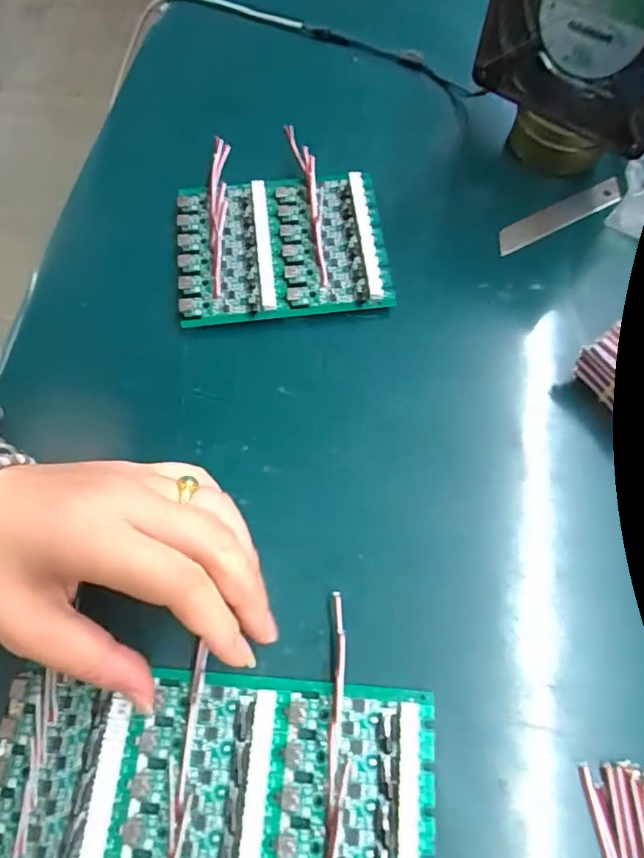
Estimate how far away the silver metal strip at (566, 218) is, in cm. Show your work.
Edge pixels: (498, 245), (620, 187)
Real size: about 8.6 cm
Size in pixels = sqrt((620 - 498)^2 + (245 - 187)^2) = 135 px
Focal length: about 530 px
Depth = focal length * real size / size in pixels = 530 * 8.6 / 135 = 33.8 cm
